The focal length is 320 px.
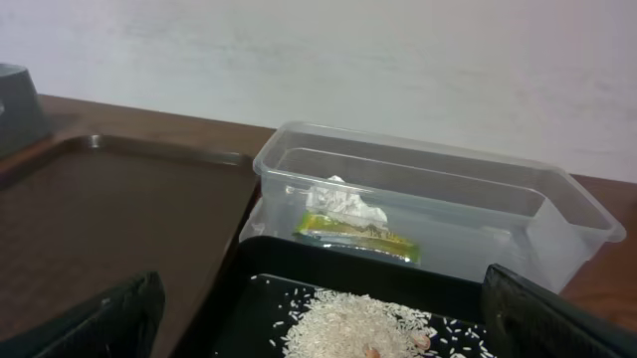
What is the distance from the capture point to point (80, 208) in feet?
1.205

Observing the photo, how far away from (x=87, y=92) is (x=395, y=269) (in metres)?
0.684

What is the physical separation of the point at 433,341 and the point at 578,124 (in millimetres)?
492

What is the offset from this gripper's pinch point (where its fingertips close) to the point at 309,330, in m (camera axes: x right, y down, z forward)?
(-0.005, 0.091, 0.169)

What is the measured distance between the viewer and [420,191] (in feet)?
1.268

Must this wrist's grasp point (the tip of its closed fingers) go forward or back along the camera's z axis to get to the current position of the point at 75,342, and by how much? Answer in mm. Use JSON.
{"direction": "back", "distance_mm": 33}

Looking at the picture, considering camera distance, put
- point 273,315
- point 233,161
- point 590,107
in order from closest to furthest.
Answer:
1. point 273,315
2. point 233,161
3. point 590,107

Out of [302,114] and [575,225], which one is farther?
[302,114]

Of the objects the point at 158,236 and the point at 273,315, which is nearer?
the point at 273,315

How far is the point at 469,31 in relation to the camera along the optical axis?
49.4cm

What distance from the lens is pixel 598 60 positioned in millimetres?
488

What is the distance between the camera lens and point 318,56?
54.4 cm

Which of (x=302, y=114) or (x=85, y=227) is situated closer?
(x=85, y=227)

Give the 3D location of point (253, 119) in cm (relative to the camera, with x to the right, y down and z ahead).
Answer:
(-11.9, -11.0, 61.7)

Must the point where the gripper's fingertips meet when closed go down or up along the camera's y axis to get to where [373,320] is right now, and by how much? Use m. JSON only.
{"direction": "down", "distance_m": 0.089}

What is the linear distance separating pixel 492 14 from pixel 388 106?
0.663ft

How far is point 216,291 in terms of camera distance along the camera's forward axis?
0.862 feet

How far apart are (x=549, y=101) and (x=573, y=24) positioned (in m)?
0.115

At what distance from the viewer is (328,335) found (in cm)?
26.2

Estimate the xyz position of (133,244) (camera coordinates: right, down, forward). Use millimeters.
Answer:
(-186, 68, 328)

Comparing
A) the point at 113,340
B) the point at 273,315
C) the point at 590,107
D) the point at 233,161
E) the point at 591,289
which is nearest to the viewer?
the point at 113,340

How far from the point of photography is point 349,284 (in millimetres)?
299

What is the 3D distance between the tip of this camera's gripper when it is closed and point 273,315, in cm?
20.0

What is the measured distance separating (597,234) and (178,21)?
63.3 cm

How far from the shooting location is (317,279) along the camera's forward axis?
0.303 m

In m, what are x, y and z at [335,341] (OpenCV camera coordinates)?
(0.016, 0.132, 0.258)

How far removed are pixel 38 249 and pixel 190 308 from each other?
172mm
